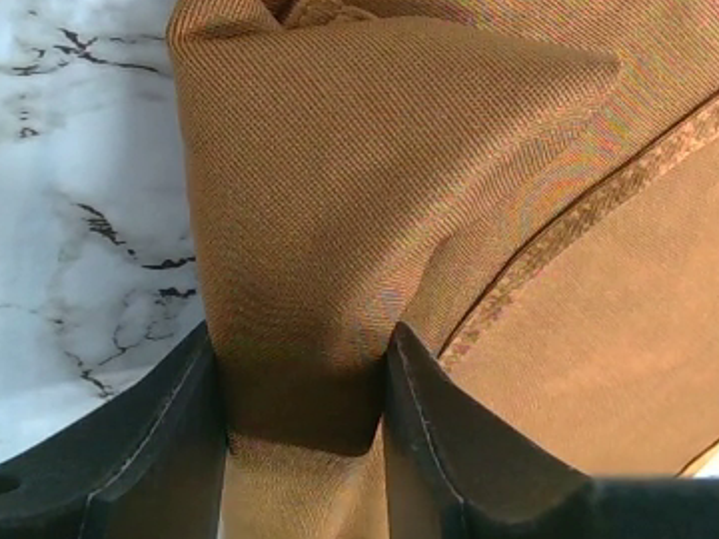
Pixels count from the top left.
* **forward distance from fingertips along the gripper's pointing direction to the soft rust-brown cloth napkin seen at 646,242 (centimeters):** 4.4
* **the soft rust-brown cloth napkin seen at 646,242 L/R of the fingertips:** right
